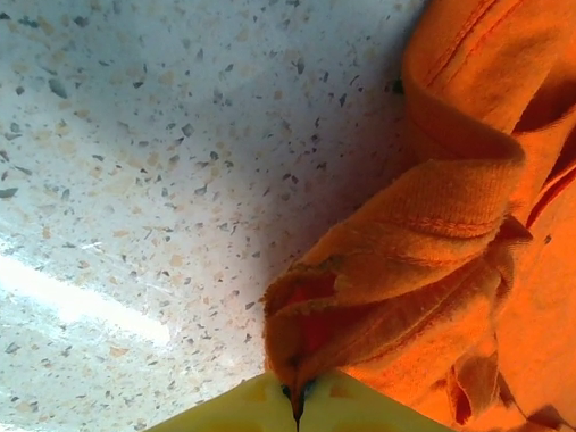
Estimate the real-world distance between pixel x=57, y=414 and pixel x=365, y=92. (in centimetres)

13

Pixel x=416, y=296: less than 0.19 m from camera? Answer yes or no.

yes

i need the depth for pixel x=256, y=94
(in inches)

4

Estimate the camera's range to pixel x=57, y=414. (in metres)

0.13

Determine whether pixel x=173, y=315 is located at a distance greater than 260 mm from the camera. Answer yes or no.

no

